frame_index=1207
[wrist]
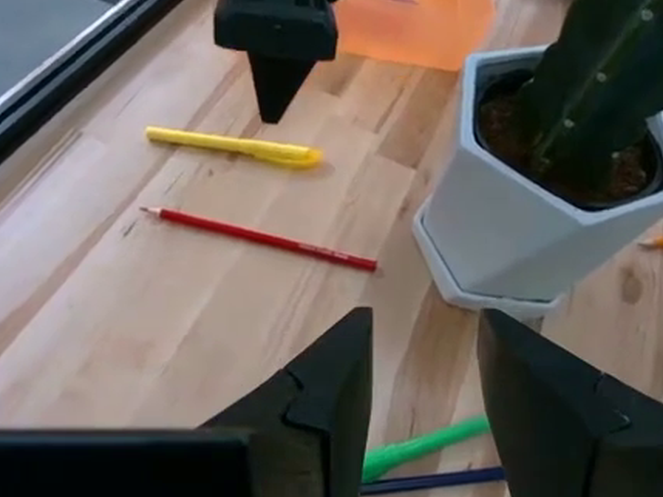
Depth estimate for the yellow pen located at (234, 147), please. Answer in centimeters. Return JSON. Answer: {"estimate_cm": 40.7}
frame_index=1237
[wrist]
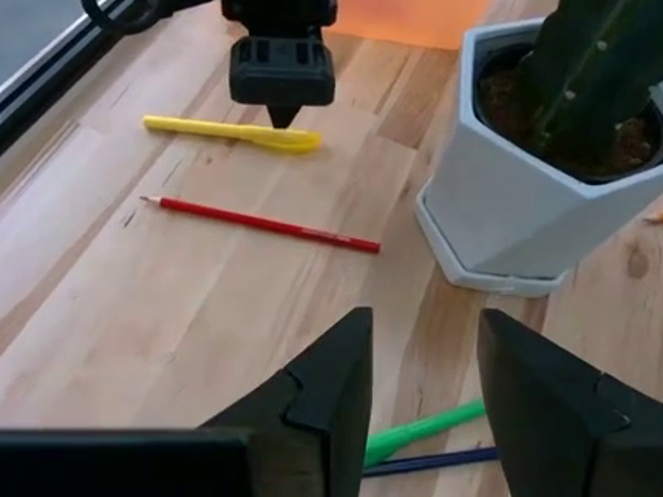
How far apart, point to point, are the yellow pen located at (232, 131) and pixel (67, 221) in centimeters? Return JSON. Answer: {"estimate_cm": 13.2}
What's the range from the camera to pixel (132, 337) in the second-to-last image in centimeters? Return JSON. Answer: {"estimate_cm": 32.7}
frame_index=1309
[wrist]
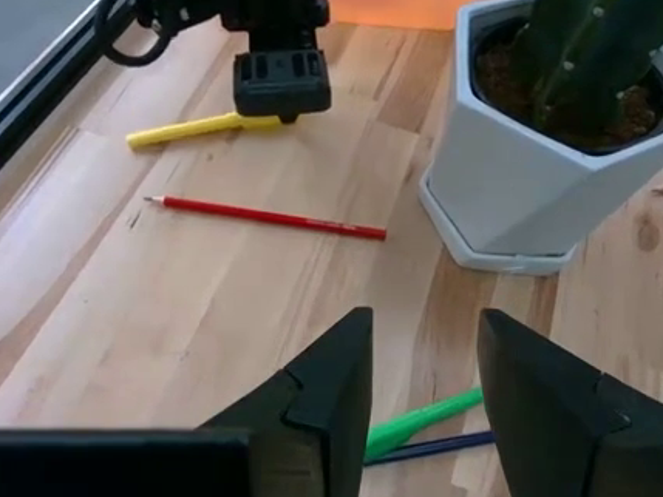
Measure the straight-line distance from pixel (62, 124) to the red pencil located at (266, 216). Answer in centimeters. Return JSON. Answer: {"estimate_cm": 17.9}
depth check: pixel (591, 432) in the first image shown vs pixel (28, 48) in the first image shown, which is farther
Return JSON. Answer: {"estimate": "pixel (28, 48) in the first image shown"}
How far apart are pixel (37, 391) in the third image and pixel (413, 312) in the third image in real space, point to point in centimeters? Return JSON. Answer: {"estimate_cm": 22.9}
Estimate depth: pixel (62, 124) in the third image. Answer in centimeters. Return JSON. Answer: {"estimate_cm": 40.5}
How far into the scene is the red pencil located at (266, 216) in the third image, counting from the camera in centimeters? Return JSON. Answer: {"estimate_cm": 36.4}
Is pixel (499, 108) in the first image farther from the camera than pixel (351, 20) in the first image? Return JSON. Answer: {"estimate": false}
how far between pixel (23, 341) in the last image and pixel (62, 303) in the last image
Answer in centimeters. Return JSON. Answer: {"estimate_cm": 3.0}
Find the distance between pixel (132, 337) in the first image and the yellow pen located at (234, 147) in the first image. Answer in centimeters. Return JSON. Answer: {"estimate_cm": 16.5}
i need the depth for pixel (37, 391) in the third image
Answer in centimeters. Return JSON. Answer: {"estimate_cm": 30.8}
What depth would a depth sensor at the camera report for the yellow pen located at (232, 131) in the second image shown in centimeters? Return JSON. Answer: {"estimate_cm": 40.3}
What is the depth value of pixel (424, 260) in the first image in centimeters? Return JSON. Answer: {"estimate_cm": 37.4}
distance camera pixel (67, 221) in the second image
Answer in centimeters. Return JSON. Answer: {"estimate_cm": 36.0}
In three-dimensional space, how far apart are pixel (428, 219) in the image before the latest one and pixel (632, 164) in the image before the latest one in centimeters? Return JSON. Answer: {"estimate_cm": 13.8}
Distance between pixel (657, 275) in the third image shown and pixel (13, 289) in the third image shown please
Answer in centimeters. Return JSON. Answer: {"estimate_cm": 44.5}
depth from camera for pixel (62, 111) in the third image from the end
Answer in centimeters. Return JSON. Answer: {"estimate_cm": 41.4}
